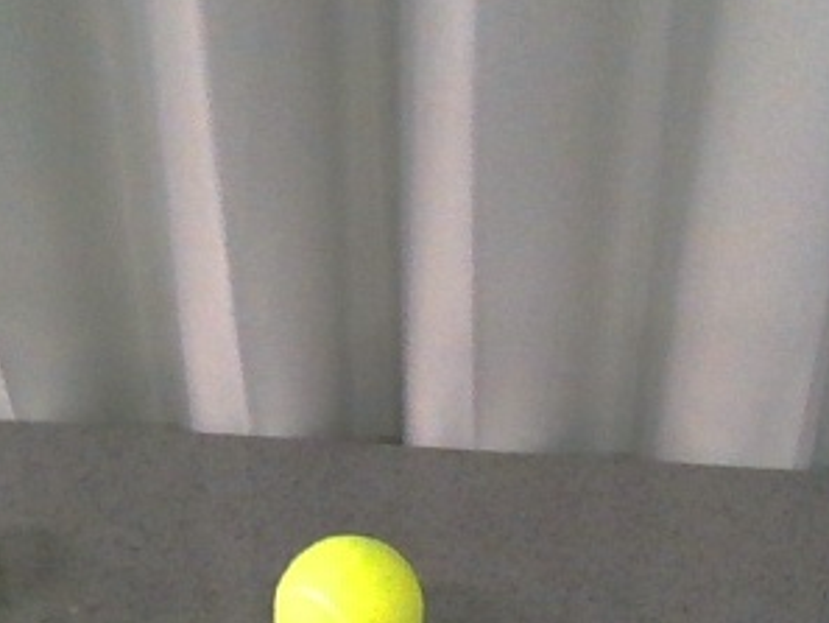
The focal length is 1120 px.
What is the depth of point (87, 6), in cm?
61.4
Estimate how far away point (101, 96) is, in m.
0.642
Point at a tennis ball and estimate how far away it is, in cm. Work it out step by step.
Position in the image: (344, 593)
Endpoints: (274, 610), (422, 610)
Span in pixels = 422 - 274 = 148 px
True span ≈ 6.7 cm
Distance from the camera = focal length * true span / span in pixels = 1120 * 6.7 / 148 = 50.7 cm
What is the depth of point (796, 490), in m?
0.671
